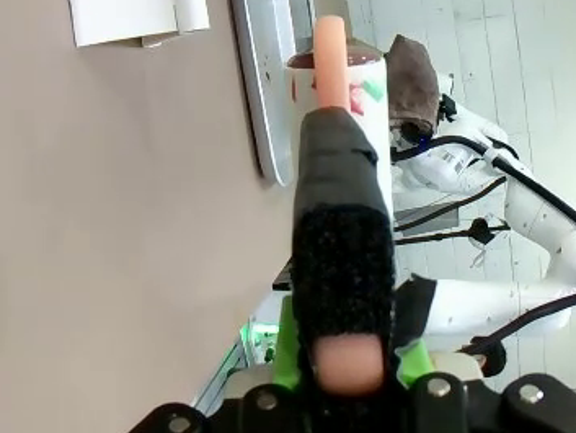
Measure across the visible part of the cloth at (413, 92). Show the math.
Physical size ≈ 16.4 cm
Edges: (410, 39), (415, 125)
Apparent size = √((415 − 410)² + (125 − 39)²) = 86 px
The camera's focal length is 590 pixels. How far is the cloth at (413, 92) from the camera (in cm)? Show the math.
Distance from the camera = focal length × physical size ÷ apparent size = 590 × 16.4 ÷ 86 = 112.5 cm
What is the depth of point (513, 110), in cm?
419.4
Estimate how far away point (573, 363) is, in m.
4.371
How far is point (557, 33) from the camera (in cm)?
407.0
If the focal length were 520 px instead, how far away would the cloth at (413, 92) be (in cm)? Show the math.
Distance from the camera = focal length × physical size ÷ apparent size = 520 × 16.4 ÷ 86 = 99.2 cm
